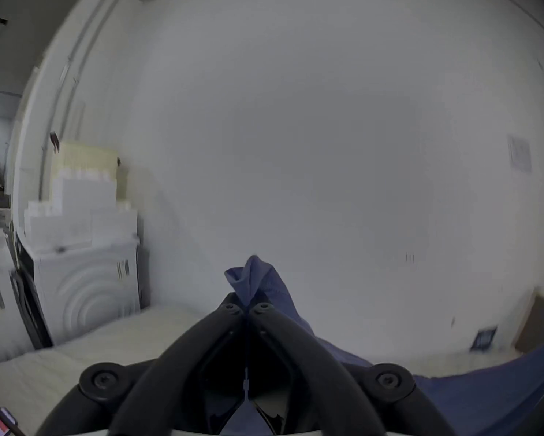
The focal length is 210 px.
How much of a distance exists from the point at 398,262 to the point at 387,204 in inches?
8.81

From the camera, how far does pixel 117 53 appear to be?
3.519 feet

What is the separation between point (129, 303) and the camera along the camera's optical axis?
86.7 centimetres

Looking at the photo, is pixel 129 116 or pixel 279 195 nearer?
pixel 279 195

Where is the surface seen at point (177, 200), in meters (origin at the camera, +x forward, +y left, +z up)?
(0.966, 0.474, 0.087)

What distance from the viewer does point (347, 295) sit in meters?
0.766

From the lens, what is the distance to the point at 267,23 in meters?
0.766

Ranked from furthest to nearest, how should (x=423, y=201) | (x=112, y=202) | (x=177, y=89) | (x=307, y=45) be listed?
1. (x=177, y=89)
2. (x=112, y=202)
3. (x=307, y=45)
4. (x=423, y=201)

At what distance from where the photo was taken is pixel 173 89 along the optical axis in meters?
0.945

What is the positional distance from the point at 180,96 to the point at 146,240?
0.854 metres

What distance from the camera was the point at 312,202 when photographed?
78.6cm

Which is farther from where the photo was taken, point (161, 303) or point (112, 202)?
point (161, 303)

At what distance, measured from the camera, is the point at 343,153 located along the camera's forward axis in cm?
73.9

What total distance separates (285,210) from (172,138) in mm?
707

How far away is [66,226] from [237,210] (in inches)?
29.51

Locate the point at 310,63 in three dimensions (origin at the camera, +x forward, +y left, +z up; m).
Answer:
(0.736, -0.193, 0.669)

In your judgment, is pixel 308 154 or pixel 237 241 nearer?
pixel 308 154

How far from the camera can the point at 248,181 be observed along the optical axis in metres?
0.853

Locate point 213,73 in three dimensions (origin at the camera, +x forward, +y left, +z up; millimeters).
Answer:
(869, 284, 744)

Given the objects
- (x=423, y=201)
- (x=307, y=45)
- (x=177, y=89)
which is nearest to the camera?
(x=423, y=201)

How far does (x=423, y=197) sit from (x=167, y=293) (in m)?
1.321

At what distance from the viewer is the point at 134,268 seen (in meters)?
0.902

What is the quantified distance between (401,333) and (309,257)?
549 mm
